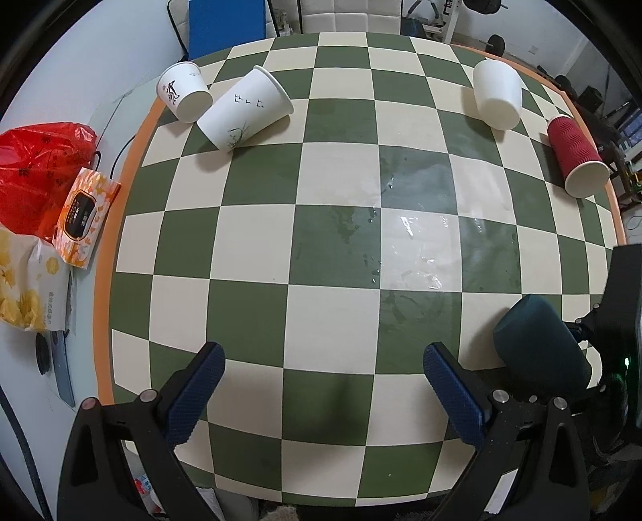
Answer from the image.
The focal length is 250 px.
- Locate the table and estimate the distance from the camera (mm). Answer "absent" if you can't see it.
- (257,237), 228 mm
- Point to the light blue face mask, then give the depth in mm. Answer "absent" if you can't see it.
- absent
